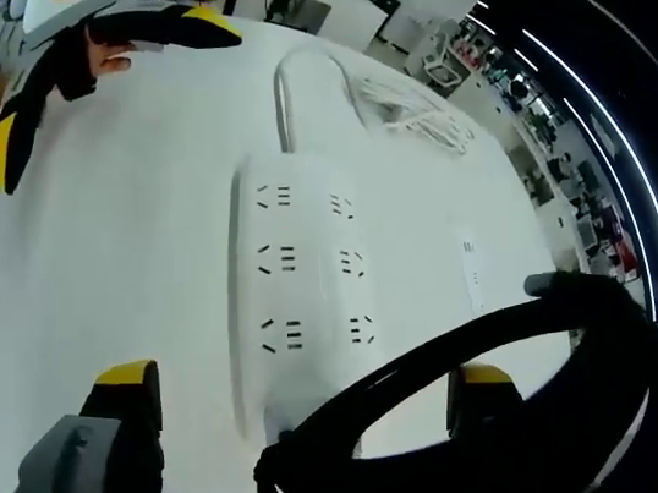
- distance from camera to pixel (232, 88)? Answer in a sentence.
- Pixel (232, 88) sits 245 millimetres from the camera.
- distance from camera to pixel (264, 230)? Answer in a sentence.
- Pixel (264, 230) sits 162 millimetres from the camera.
- distance from camera to pixel (420, 291)? Answer in a sentence.
- Pixel (420, 291) sits 239 millimetres from the camera.
- distance from camera to pixel (338, 204)? Answer in a sentence.
- Pixel (338, 204) sits 194 millimetres from the camera.
